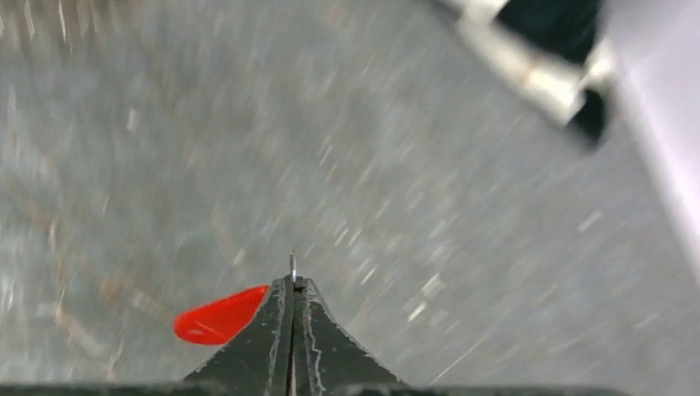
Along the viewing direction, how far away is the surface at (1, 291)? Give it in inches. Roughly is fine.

10 in

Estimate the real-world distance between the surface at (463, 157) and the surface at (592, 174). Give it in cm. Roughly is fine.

16 cm

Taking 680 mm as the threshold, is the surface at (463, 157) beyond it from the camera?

No

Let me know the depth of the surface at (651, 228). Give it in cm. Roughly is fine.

55 cm

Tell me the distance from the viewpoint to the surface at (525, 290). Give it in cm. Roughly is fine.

43 cm

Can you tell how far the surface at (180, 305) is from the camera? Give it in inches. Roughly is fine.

11 in

